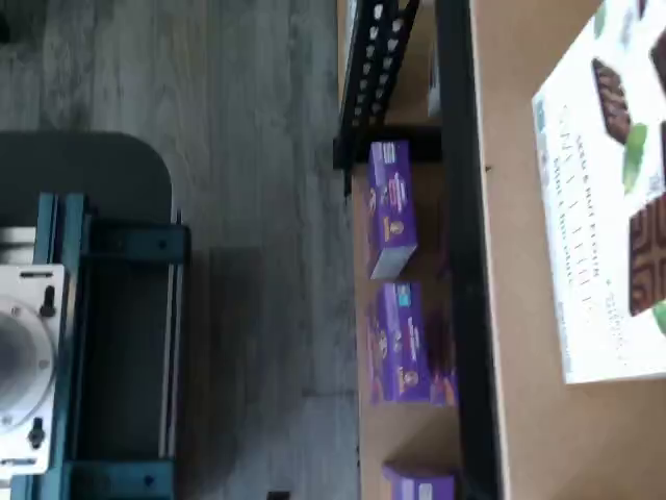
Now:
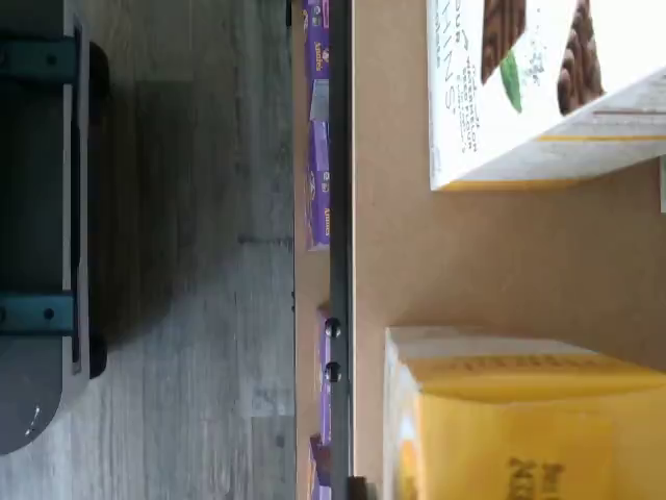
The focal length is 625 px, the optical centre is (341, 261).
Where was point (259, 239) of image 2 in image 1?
[322, 392]
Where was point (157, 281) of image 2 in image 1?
[224, 438]
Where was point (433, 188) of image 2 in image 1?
[567, 382]
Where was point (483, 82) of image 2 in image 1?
[632, 315]
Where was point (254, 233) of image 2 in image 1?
[317, 387]
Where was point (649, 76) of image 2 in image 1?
out of view
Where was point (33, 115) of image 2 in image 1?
[139, 291]
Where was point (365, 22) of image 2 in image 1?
[498, 247]
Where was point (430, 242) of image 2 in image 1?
[570, 430]
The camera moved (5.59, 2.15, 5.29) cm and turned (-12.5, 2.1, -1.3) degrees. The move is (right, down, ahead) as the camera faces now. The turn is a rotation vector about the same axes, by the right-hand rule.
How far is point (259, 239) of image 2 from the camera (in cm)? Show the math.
Same point in image 1: (322, 392)
Lens distortion: small
With the camera's turn undone = (322, 392) rotated by (12.5, -2.1, 1.3) degrees = (298, 253)
Shift in x = 298 - 259 = 39 px
Pixels from centre = 298 - 341 = -43 px
Depth = (focal length * move right - pixels from centre * move ahead) / shift = (625 * 5.59 - (-43) * 5.29) / 39 = (3493.75 - (-227.47)) / 39 = 3721.22 / 39 = 95.4 cm
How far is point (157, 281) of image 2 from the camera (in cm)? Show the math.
Same point in image 1: (224, 438)
Lens distortion: small
With the camera's turn undone = (224, 438) rotated by (12.5, -2.1, 1.3) degrees = (202, 295)
Shift in x = 202 - 157 = 45 px
Pixels from centre = 202 - 341 = -139 px
Depth = (focal length * move right - pixels from centre * move ahead) / shift = (625 * 5.59 - (-139) * 5.29) / 45 = (3493.75 - (-735.31)) / 45 = 4229.06 / 45 = 94.0 cm
